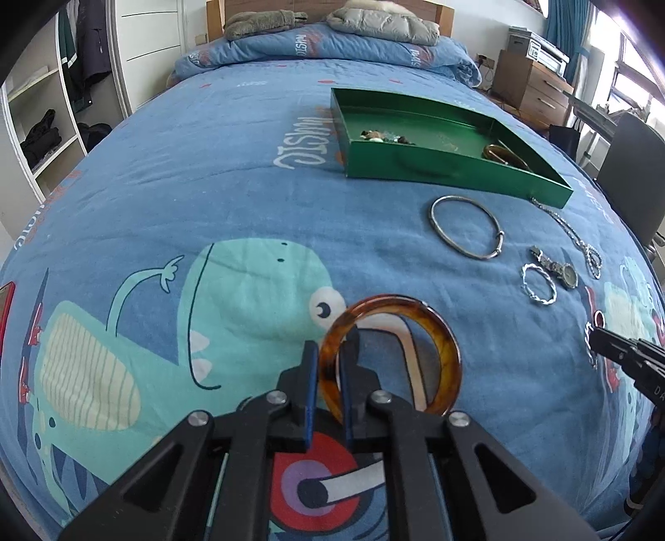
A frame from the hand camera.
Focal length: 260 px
Operator: Please give distance of the bed cover at (208, 175) from the green tray at (453, 169). Roughly is fine. Don't use digits.
Robot: Twenty-three centimetres.
Operator: For this image, is the green tray at (453, 169) less than 30 centimetres away from the camera? (yes/no)
Robot: Yes.
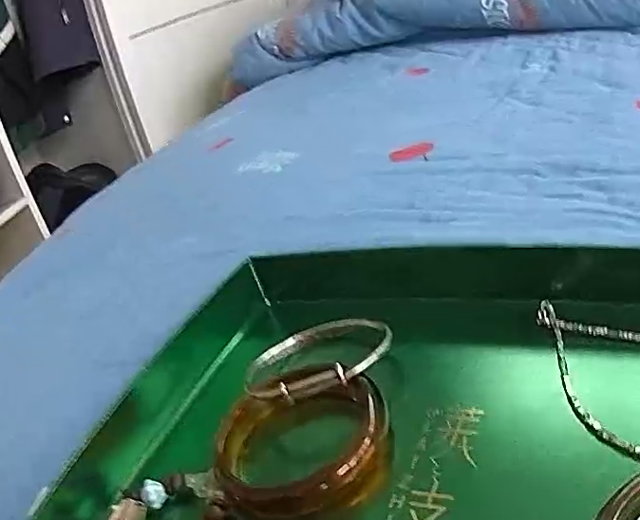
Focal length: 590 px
Operator: Please give distance of the surface at (460, 80) from the surface at (407, 519). Roughly is fine. Don't use digits.
Robot: Seventy centimetres.
Operator: For this image, is the surface at (22, 176) less than 200 centimetres away from the camera? (yes/no)
Robot: Yes.
